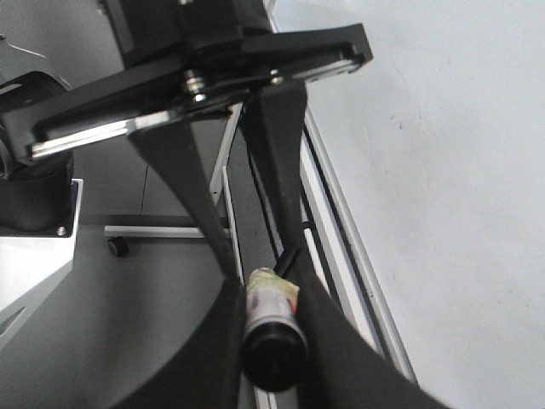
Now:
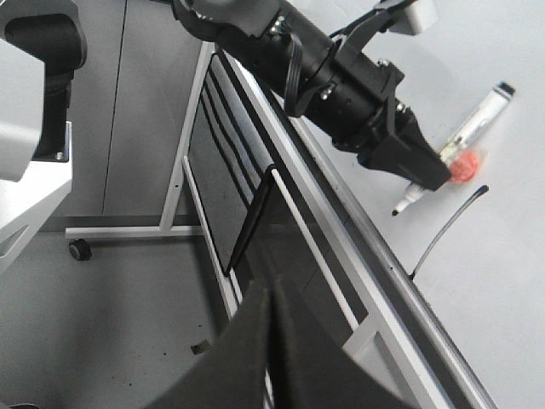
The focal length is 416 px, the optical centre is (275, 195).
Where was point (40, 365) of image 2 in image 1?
[71, 366]
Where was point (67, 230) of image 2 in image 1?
[106, 228]
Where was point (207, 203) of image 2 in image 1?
[240, 228]
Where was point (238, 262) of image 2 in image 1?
hidden
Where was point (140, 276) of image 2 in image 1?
[175, 277]
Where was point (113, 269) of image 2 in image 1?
[149, 268]
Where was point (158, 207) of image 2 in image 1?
hidden
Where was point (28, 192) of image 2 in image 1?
[23, 278]
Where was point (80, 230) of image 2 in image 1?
[119, 228]
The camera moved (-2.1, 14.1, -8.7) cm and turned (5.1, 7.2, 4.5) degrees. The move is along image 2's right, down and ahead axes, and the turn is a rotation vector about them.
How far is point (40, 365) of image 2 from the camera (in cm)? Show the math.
Match in image 1: (71, 366)
Lens distortion: small
With the camera's turn undone = (71, 366) rotated by (-5.1, -7.2, -4.5) degrees = (8, 446)
Shift in y = 446 - 365 = 81 px
Pixels from centre = 446 - 195 = 251 px
Depth = (focal length * move down - pixels from centre * move ahead) / shift = (416 * 14.1 - 251 * (-8.7)) / 81 = (5865.6 - (-2183.7)) / 81 = 8049.3 / 81 = 99.4 cm
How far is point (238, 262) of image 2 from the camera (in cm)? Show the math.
Match in image 1: hidden, so can't triangulate
Depth ≈ 81.7 cm
